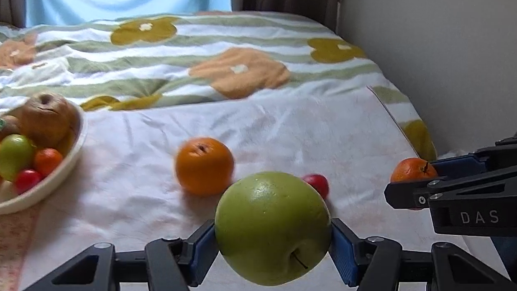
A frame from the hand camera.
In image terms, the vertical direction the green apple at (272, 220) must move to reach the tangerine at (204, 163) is up.
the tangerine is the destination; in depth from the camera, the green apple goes farther
